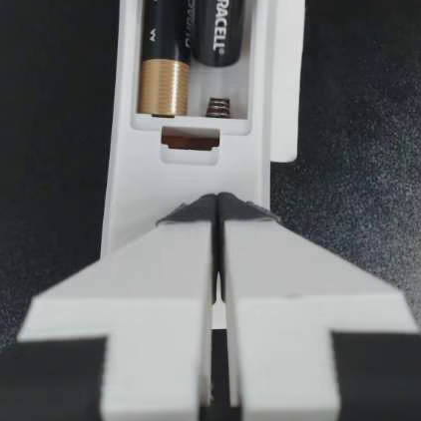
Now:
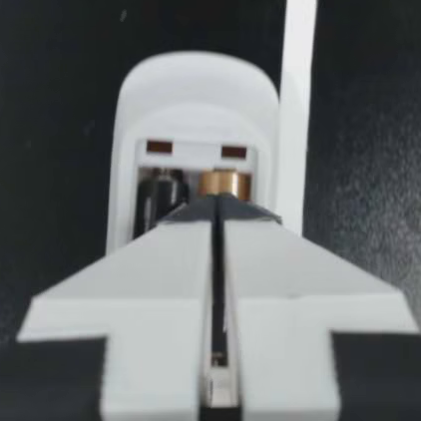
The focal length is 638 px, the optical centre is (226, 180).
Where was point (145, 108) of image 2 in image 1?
out of view
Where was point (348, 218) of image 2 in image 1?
[348, 8]
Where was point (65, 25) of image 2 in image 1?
out of view
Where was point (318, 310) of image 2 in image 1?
on the gripper
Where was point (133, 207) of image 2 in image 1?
out of view
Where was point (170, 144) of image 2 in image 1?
out of view
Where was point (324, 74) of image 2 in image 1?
out of view
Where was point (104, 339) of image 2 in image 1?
on the gripper
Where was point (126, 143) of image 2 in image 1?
out of view
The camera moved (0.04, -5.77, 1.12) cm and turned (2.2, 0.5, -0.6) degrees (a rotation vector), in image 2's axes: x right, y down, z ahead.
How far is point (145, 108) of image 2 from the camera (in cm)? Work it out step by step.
Match in image 1: out of view, so can't triangulate
Estimated depth ≈ 17.2 cm
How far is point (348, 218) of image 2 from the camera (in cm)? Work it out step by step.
Match in image 1: (348, 8)
Lens distortion: small
Without the rotation = (348, 8) rotated by (-2.2, -0.5, 0.6) degrees = (343, 36)
Shift in y = 36 − 218 = -182 px
Pixels from centre = 36 − 180 = -144 px
Depth = (focal length × move down − pixels from centre × move ahead) ÷ shift = (638 × (-5.77) − (-144) × 1.12) ÷ (-182) = (-3681.26 − (-161.28)) ÷ (-182) = -3519.98 ÷ (-182) = 19.3 cm
